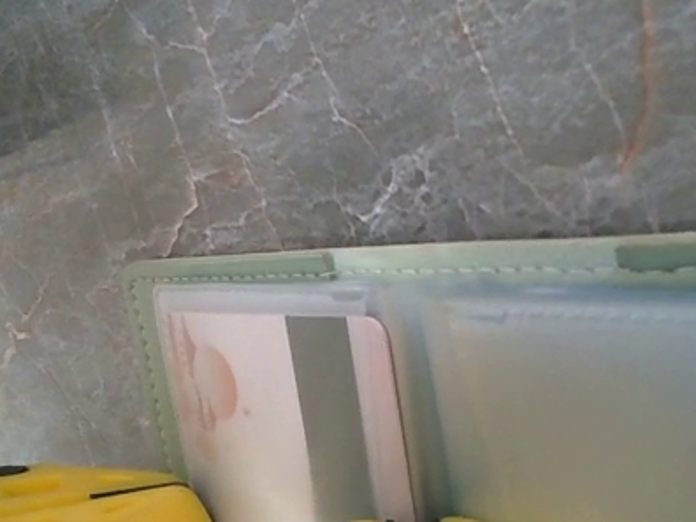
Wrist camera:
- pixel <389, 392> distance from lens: 9.0 cm
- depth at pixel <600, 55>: 6.8 cm
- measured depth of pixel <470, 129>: 8.0 cm
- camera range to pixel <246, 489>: 12.0 cm
